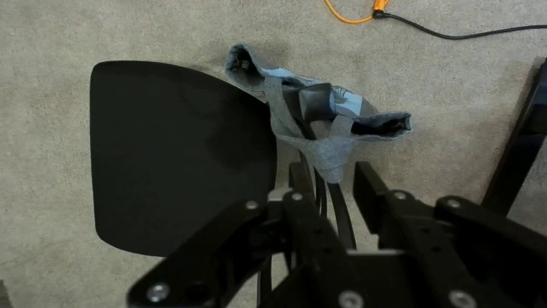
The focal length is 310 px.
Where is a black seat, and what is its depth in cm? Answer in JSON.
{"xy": [185, 159], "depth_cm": 69.3}
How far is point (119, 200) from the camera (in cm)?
73.0
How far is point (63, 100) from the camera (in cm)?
121.9
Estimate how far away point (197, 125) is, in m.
0.68
